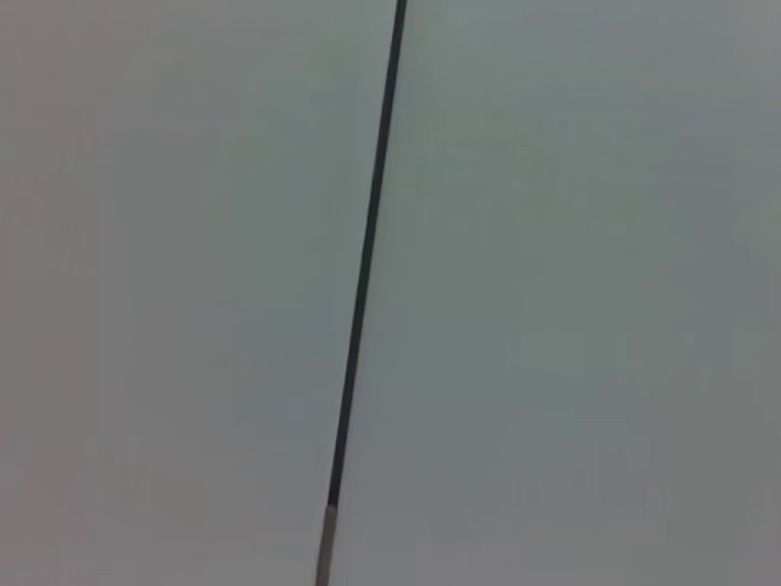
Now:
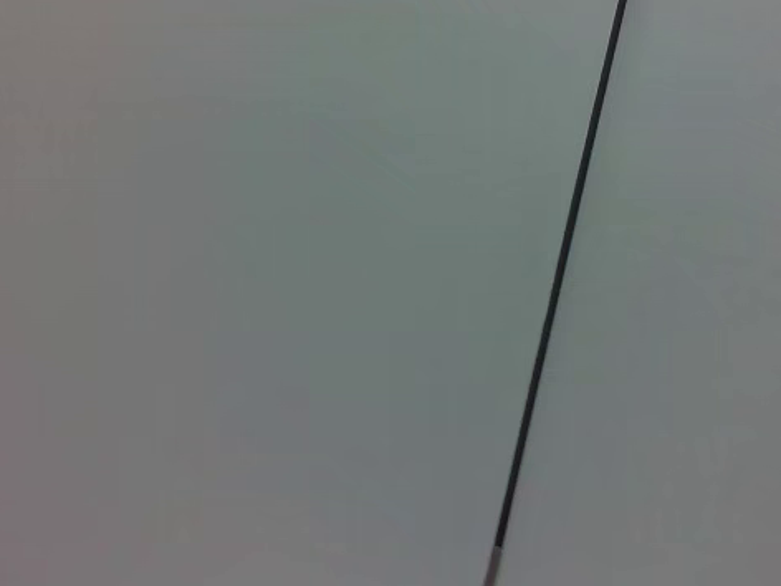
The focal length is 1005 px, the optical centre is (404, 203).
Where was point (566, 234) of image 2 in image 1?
[381, 141]
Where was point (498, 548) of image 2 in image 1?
[333, 507]
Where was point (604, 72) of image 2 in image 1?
out of view
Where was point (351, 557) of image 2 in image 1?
[155, 546]
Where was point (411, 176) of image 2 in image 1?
[191, 92]
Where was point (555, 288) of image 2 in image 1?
[372, 205]
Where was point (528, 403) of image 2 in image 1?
[353, 340]
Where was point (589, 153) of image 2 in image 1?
[400, 45]
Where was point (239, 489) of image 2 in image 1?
[10, 485]
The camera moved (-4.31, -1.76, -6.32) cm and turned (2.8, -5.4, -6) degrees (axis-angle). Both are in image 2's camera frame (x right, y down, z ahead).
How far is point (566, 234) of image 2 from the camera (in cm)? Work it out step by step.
Same point in image 1: (381, 141)
Lens distortion: small
With the camera's turn undone = (381, 141) rotated by (-2.8, 5.4, 6) degrees = (480, 193)
Parallax in x = 480 - 566 = -86 px
Pixels from centre = 480 - 404 = 76 px
Depth = (focal length * move right - pixels from centre * move ahead) / parallax = (1005 * (-4.31) - 76 * (-6.32)) / (-86) = (-4331.55 - (-480.32)) / (-86) = -3851.23 / (-86) = 44.8 cm
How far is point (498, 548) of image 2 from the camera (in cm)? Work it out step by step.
Same point in image 1: (333, 507)
Lens distortion: small
With the camera's turn undone = (333, 507) rotated by (-2.8, 5.4, 6) degrees = (393, 556)
Parallax in x = 393 - 498 = -105 px
Pixels from centre = 393 - 404 = -11 px
Depth = (focal length * move right - pixels from centre * move ahead) / parallax = (1005 * (-4.31) - (-11) * (-6.32)) / (-105) = (-4331.55 - 69.52) / (-105) = -4401.07 / (-105) = 41.9 cm
